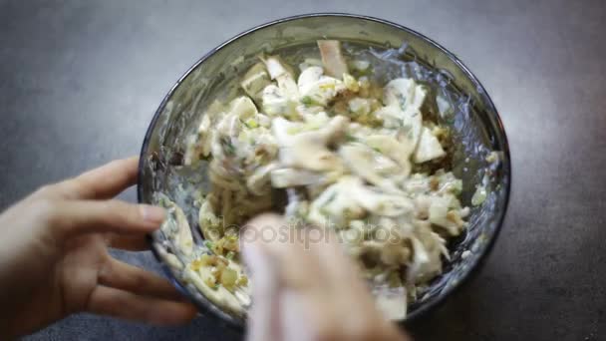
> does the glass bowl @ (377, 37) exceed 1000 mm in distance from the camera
no
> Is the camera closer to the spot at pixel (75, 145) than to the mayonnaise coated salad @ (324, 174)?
no
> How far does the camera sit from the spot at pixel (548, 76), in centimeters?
Roughly 63.0 cm.
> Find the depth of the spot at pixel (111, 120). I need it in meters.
Depth: 0.647 m.
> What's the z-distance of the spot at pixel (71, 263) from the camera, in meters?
That's 0.542 m.
